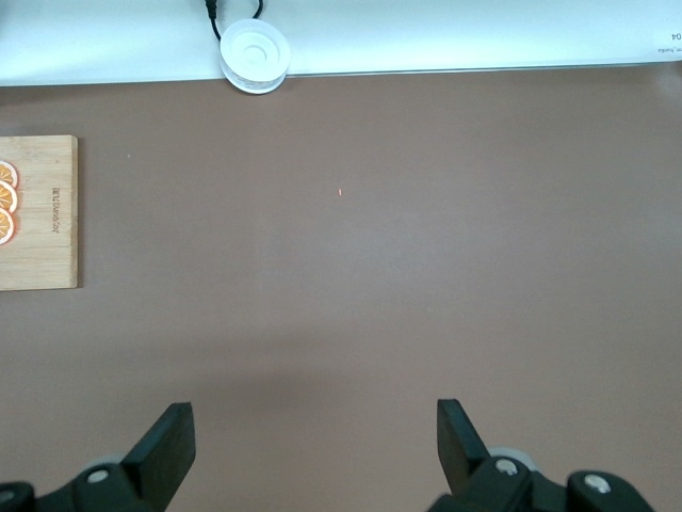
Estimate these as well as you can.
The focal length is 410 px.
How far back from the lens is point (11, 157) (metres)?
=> Roughly 0.632 m from the viewpoint.
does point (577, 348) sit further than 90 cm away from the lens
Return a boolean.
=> False
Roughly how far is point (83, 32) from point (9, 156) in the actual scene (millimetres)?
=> Close to 233 mm.
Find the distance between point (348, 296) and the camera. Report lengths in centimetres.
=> Its depth is about 64.8 cm.
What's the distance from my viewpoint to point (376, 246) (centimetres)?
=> Approximately 65.4 cm.
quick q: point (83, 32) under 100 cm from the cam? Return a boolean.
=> True
